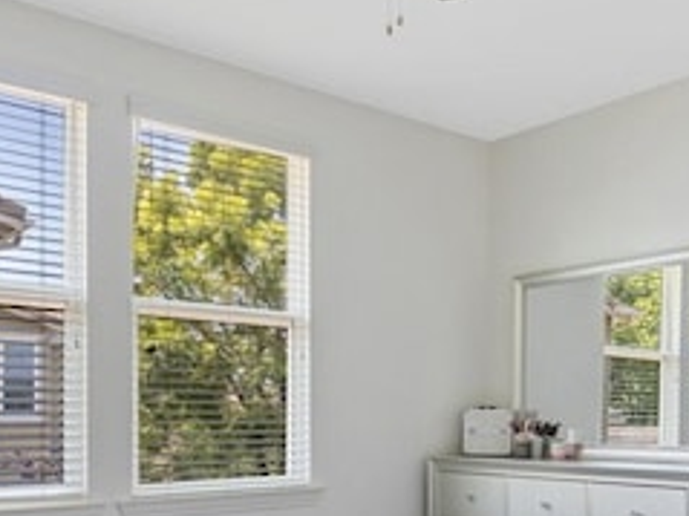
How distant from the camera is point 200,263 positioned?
140 inches

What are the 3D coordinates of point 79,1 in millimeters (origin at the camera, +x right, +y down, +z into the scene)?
(-928, -880, 3199)

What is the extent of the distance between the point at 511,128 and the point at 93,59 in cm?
208

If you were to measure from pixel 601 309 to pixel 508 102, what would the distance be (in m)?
1.06

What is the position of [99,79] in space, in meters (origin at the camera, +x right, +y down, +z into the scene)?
(-0.91, -0.65, 3.36)

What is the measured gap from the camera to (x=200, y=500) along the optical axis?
3.32 metres

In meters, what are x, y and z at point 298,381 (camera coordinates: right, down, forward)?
(-0.20, 0.56, 3.74)

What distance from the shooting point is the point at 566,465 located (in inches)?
135

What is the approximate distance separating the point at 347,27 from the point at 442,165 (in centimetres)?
126

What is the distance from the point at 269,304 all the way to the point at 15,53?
4.43 feet

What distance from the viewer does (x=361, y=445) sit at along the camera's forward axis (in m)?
3.85

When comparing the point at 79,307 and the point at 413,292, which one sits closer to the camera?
the point at 79,307

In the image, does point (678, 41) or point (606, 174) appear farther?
point (606, 174)

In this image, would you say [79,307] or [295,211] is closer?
[79,307]

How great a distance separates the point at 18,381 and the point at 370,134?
1.98 meters

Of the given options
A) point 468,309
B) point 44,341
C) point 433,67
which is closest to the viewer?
point 44,341

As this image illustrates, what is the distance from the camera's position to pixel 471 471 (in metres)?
3.80

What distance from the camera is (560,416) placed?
395 cm

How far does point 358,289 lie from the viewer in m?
3.97

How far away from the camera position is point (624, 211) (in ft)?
12.6

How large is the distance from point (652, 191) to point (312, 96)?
5.15 feet

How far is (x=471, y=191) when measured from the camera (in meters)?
4.51

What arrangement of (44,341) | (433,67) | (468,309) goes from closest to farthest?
1. (44,341)
2. (433,67)
3. (468,309)
